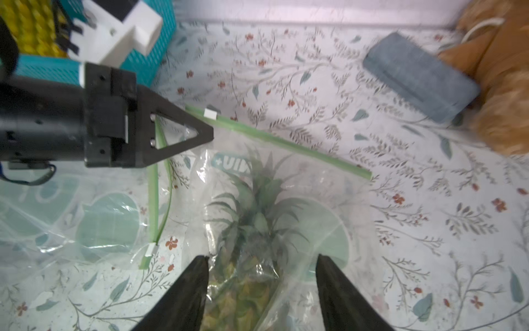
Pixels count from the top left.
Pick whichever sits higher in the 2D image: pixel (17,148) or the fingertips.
In the 2D image, pixel (17,148) appears higher than the fingertips.
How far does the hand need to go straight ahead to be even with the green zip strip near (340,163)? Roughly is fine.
19 cm more.
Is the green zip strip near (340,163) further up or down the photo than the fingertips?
In the photo, the green zip strip near (340,163) appears further up.
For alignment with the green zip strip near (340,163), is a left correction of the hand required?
no
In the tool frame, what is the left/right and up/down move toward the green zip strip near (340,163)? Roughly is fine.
Move the gripper 12 cm right and 4 cm down.
